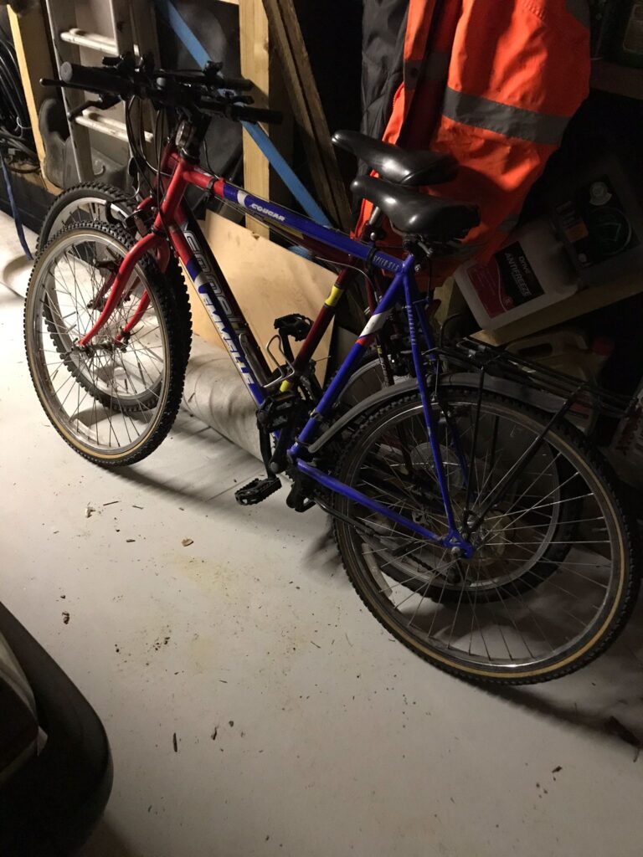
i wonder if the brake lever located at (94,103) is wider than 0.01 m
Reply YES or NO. YES
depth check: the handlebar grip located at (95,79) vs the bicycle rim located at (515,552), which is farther The bicycle rim
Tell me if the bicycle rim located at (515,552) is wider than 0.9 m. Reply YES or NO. NO
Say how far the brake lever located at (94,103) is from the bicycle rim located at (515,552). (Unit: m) 1.19 m
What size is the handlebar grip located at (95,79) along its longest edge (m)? 0.13 m
